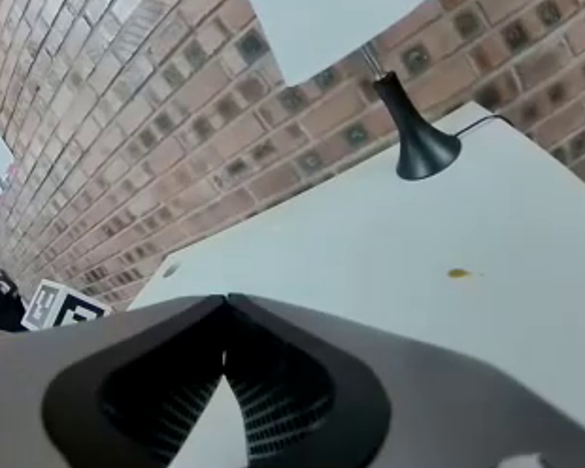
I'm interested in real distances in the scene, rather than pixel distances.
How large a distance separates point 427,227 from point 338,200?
18.1 centimetres

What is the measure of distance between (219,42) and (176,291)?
1.651 feet

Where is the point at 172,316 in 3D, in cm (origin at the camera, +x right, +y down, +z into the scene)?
(-3.8, 2.9, 9.0)

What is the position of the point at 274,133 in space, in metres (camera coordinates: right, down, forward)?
(-0.030, -0.191, 0.520)

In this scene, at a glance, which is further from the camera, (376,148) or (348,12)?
(376,148)

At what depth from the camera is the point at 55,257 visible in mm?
1044

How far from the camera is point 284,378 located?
3.47 inches

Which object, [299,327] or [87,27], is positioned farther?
[87,27]

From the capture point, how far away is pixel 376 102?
45.7 cm

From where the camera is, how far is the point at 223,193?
63.0 cm

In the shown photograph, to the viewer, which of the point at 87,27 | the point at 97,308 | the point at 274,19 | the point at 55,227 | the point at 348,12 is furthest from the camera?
the point at 55,227

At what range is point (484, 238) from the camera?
0.252 m

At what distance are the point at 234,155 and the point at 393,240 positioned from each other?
37.1 cm

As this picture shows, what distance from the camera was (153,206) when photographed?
700 millimetres

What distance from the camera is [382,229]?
13.99 inches

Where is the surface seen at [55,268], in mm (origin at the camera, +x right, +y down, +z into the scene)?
(-1121, 238, 1112)

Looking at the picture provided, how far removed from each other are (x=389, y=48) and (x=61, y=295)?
1.899 feet

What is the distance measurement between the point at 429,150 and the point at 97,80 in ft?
2.281

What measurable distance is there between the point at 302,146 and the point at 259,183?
130mm

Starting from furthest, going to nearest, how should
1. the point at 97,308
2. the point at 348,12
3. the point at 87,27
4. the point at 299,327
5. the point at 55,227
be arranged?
the point at 55,227, the point at 87,27, the point at 97,308, the point at 348,12, the point at 299,327

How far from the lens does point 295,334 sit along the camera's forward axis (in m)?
0.088

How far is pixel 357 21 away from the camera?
0.712 ft

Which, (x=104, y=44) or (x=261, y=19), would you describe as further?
(x=104, y=44)
